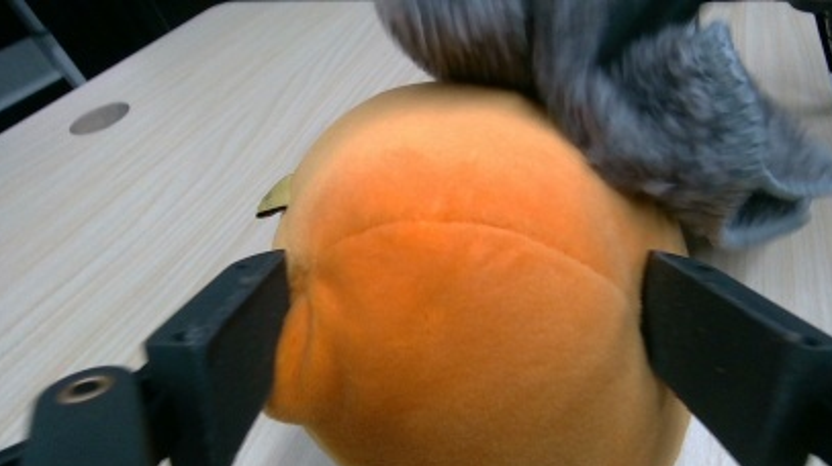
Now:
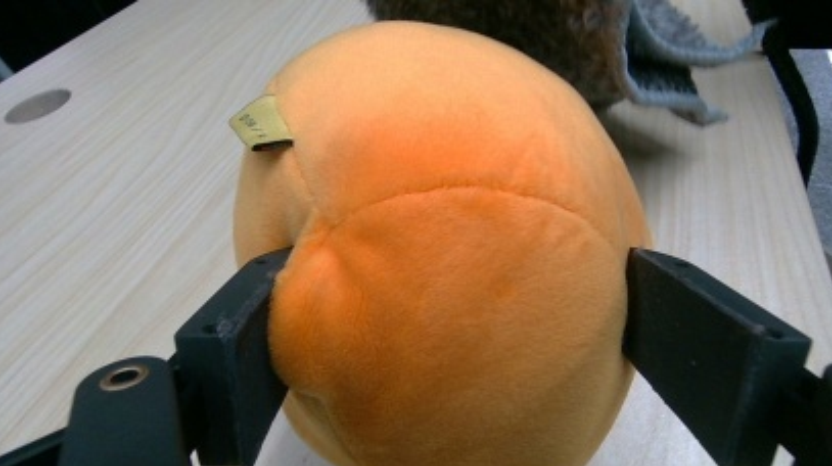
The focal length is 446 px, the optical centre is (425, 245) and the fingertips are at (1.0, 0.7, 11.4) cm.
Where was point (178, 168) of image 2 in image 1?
[222, 188]
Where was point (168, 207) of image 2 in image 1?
[210, 228]
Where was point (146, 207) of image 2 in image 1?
[190, 226]
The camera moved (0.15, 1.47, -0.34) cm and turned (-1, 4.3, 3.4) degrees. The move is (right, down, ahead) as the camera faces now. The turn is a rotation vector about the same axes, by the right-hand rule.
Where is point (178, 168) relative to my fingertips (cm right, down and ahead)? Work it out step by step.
In image 1: (222, 188)
Lens distortion: small
Corrected for the turn = (222, 188) rotated by (1, -4.3, -3.4) degrees = (176, 191)
Disparity in y = 191 − 168 = 23 px
Pixels from centre = 191 − 245 = -54 px
Depth = (focal length × move down − pixels from centre × move ahead) / disparity = (446 × 1.47 − (-54) × (-0.34)) / 23 = (655.62 − 18.36) / 23 = 637.26 / 23 = 27.7 cm
Right of the camera ≈ -15.5 cm
Down from the camera ≈ -4.8 cm
Offset = (right, down, depth) − fingertips = (-15.5, -4.8, 27.7) − (1.0, 0.7, 11.4) = (-16.5, -5.5, 16.3) cm
Would closing now pinch that exact spot? no
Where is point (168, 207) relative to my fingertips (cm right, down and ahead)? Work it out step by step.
In image 1: (210, 228)
Lens distortion: small
Corrected for the turn = (210, 228) rotated by (1, -4.3, -3.4) degrees = (166, 234)
Disparity in y = 234 − 207 = 27 px
Pixels from centre = 234 − 245 = -11 px
Depth = (focal length × move down − pixels from centre × move ahead) / disparity = (446 × 1.47 − (-11) × (-0.34)) / 27 = (655.62 − 3.74) / 27 = 651.88 / 27 = 24.1 cm
Right of the camera = (x − centre x) × depth / focal length = (168 − 425) × 24.1 / 446 = -13.9 cm
Down from the camera = (y − centre y) × depth / focal length = (207 − 245) × 24.1 / 446 = -2.1 cm
Offset = (right, down, depth) − fingertips = (-13.9, -2.1, 24.1) − (1.0, 0.7, 11.4) = (-14.9, -2.8, 12.7) cm
Would closing now pinch that exact spot? no
